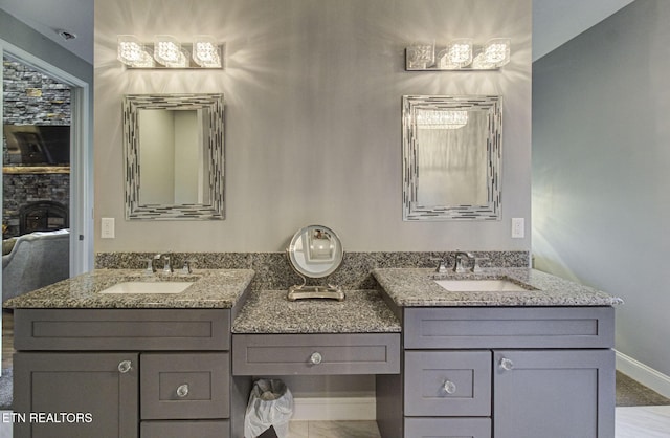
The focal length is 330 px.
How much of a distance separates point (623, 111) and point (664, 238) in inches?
37.6

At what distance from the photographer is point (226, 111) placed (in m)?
1.92

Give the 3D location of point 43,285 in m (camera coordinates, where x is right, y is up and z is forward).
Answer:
(-3.11, -0.71, 3.56)

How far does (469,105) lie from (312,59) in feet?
3.10

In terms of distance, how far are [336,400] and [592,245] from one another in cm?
243

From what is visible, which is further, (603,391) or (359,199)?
(359,199)

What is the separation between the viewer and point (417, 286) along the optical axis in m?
1.53

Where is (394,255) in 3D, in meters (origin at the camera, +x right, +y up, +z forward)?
(0.34, -0.21, 1.94)

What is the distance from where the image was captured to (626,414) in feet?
6.58

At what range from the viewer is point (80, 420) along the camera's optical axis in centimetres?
130

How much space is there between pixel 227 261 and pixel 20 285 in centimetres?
305

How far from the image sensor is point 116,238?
75.2 inches

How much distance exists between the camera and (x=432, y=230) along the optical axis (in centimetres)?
195

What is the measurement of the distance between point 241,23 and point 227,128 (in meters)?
0.61

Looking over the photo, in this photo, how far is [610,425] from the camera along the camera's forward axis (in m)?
1.34

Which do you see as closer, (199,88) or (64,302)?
(64,302)

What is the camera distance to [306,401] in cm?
195

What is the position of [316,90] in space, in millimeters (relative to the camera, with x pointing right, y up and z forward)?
(-106, 740, 1925)

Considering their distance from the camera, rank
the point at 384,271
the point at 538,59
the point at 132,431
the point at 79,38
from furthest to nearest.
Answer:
the point at 538,59 > the point at 79,38 > the point at 384,271 > the point at 132,431

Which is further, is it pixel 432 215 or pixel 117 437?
pixel 432 215

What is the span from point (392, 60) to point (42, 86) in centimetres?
446

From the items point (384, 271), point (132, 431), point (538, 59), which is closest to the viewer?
point (132, 431)

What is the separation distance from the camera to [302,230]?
1.88 meters
